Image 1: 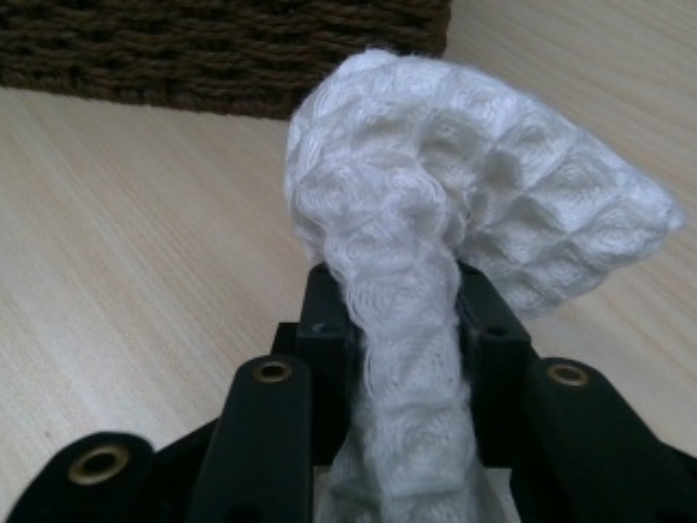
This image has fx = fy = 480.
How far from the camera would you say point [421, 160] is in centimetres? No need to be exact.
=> 8 centimeters
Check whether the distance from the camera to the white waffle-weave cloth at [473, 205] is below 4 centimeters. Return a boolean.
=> False
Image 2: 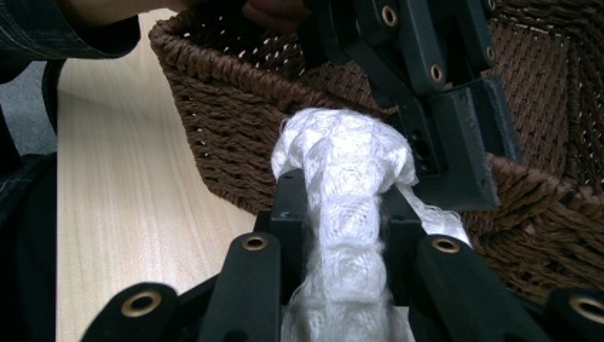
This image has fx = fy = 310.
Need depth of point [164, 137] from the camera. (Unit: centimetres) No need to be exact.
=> 26 centimeters
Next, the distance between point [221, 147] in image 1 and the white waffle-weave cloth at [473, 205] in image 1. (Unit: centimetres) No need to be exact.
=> 13 centimeters
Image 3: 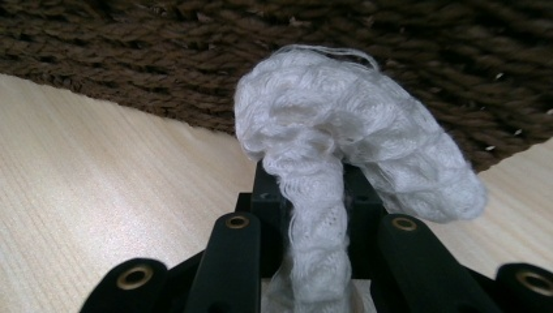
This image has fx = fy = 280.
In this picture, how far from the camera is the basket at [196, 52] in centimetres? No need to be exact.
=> 9 centimeters
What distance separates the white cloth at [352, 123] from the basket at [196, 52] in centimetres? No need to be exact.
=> 5 centimeters
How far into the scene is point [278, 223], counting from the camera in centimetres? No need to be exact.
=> 8 centimeters
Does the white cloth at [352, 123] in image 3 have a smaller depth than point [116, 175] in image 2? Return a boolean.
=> True
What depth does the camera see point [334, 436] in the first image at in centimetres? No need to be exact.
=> 8 centimeters
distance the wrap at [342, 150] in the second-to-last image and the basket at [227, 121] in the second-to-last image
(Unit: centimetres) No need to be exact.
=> 9 centimeters
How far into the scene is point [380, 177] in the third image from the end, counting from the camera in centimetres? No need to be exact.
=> 8 centimeters
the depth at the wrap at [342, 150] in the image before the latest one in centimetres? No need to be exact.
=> 8 centimeters
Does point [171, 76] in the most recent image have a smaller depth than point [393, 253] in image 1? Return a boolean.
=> False
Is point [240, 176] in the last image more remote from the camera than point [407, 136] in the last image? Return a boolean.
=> True
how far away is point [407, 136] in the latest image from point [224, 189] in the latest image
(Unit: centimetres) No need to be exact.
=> 8 centimeters
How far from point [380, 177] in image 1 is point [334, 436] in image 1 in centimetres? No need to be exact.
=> 4 centimeters
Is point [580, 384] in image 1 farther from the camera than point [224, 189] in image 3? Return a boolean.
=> False
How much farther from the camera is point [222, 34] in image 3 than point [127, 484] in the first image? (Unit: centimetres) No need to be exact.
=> 3 centimeters
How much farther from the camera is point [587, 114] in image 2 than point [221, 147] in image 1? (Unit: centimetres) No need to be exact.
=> 10 centimeters
